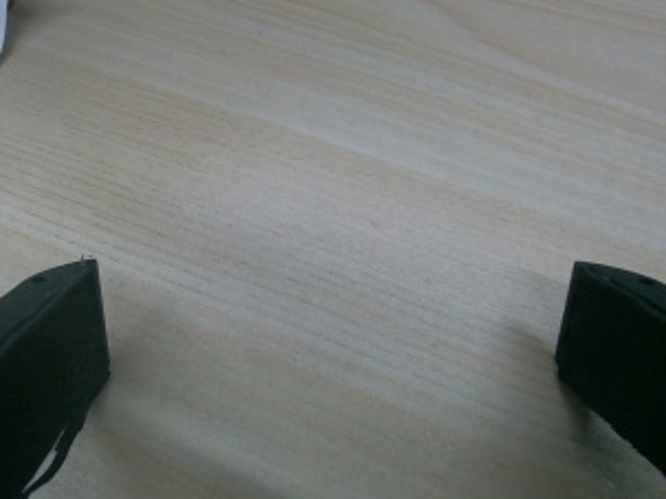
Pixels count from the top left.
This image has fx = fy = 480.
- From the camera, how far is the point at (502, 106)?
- 13 cm.
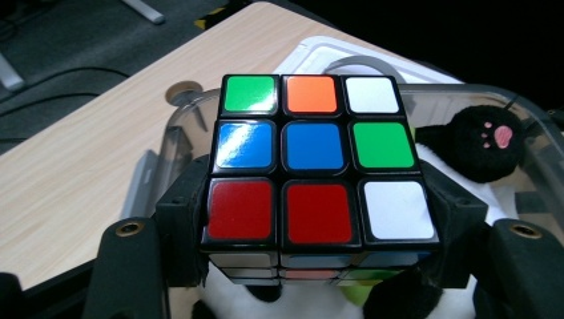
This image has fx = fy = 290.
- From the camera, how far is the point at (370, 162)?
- 8 cm.
